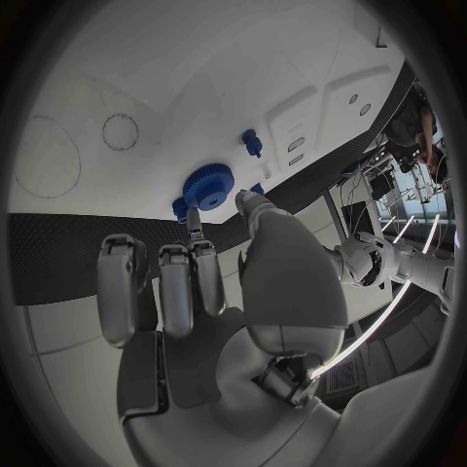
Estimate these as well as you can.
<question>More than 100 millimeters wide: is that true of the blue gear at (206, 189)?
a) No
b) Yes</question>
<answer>a</answer>
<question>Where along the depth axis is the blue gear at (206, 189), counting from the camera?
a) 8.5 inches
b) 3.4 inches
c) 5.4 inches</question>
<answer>c</answer>
